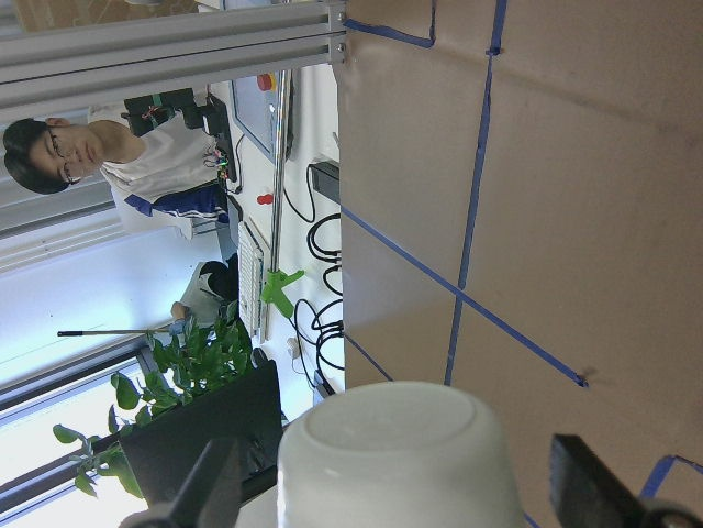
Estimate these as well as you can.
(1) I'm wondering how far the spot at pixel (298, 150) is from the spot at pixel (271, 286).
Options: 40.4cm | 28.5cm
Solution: 28.5cm
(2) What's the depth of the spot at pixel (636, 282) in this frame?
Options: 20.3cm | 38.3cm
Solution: 38.3cm
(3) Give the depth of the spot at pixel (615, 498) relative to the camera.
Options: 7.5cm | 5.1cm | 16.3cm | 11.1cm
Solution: 11.1cm
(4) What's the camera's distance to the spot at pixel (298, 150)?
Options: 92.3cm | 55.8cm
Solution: 92.3cm
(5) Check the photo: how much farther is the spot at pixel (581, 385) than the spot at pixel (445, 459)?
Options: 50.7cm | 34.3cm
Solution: 34.3cm
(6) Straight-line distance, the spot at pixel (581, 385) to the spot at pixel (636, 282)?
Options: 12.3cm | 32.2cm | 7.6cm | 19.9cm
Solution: 12.3cm
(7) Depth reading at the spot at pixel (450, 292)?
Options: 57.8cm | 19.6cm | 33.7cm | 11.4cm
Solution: 57.8cm
